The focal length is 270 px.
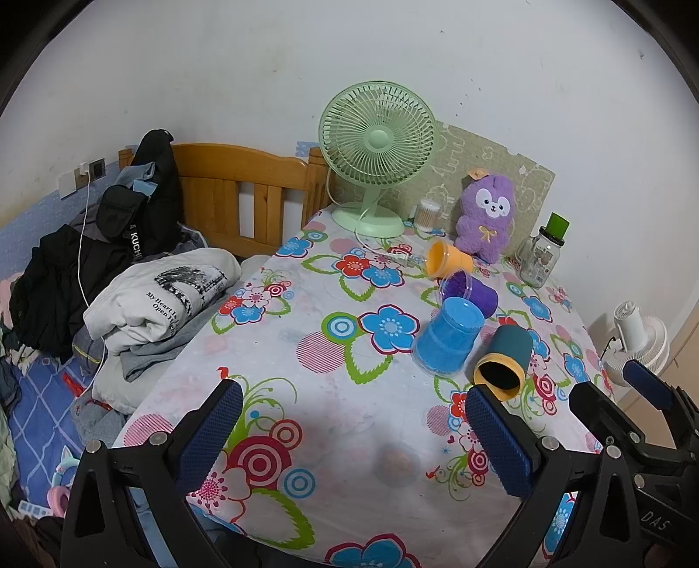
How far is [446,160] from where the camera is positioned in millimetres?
568

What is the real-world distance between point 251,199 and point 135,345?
1.776 feet

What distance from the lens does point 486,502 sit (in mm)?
186

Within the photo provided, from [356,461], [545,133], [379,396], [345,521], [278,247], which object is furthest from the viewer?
[278,247]

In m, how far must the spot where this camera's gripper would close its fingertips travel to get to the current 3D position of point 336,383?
0.155

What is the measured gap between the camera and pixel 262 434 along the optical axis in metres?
0.217

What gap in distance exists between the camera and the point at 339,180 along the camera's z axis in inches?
26.36

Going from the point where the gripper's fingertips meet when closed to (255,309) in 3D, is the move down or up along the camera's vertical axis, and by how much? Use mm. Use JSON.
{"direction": "up", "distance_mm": 28}

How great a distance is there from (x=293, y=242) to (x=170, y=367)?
32.1 centimetres

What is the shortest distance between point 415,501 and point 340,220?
21.38 inches

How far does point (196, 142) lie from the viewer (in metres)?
0.650

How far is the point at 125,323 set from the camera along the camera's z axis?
0.365 m

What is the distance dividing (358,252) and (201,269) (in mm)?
348

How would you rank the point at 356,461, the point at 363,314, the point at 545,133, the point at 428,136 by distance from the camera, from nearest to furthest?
1. the point at 356,461
2. the point at 363,314
3. the point at 428,136
4. the point at 545,133

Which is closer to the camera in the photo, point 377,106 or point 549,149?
point 377,106

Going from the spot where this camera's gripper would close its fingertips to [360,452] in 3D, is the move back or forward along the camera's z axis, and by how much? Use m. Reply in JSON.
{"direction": "forward", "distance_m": 0.091}

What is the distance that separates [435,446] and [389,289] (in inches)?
10.00

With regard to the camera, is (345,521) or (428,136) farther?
(428,136)

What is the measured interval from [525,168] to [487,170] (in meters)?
0.109

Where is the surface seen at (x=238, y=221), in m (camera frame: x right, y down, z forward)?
(-0.369, -0.272, 0.790)

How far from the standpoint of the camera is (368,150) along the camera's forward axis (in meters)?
0.415

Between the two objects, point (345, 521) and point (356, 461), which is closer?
point (345, 521)

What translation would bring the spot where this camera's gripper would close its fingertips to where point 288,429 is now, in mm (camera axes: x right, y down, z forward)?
(-59, 81, 96)

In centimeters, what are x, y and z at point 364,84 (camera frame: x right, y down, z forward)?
(2.2, -38.0, 34.8)

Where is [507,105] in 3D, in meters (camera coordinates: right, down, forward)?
(0.377, -0.483, 0.433)

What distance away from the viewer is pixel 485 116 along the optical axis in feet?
1.539

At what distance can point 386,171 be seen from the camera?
0.445 m
